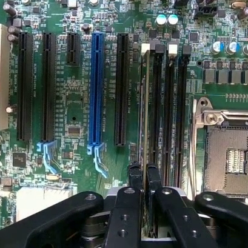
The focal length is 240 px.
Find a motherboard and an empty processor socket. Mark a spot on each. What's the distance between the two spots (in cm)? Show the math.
Motherboard: pixel (75, 108), depth ≈ 20.2 cm
Empty processor socket: pixel (239, 157), depth ≈ 19.4 cm
Difference in the image plane ≈ 14.2 cm
Depth difference = 20.2 - 19.4 = 0.8 cm
Distance = sqrt(difference in the image plane^2 + depth difference^2) = sqrt(14.2^2 + 0.8^2) = 14.2 cm
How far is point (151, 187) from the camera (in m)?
0.123
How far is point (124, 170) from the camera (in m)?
0.201
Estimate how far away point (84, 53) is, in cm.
20.1
